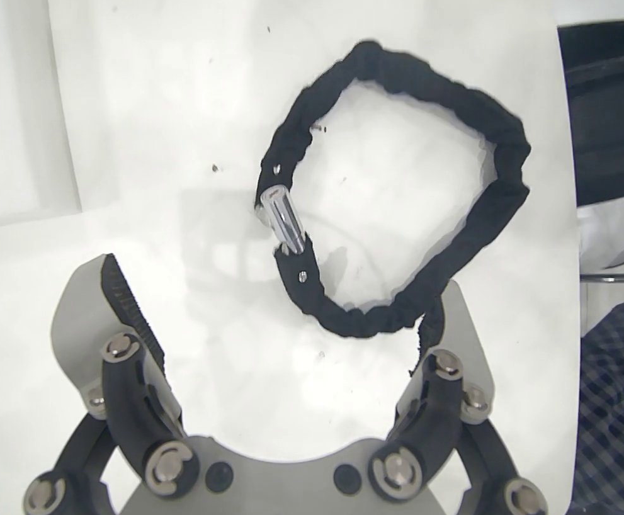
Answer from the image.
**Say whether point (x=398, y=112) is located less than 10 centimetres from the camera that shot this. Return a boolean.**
False

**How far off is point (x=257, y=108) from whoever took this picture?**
Approximately 22.0 centimetres

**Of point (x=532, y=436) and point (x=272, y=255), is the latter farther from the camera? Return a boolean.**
False

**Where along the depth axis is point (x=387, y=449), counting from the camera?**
Approximately 6.2 centimetres

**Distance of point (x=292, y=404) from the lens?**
Approximately 25.9 centimetres

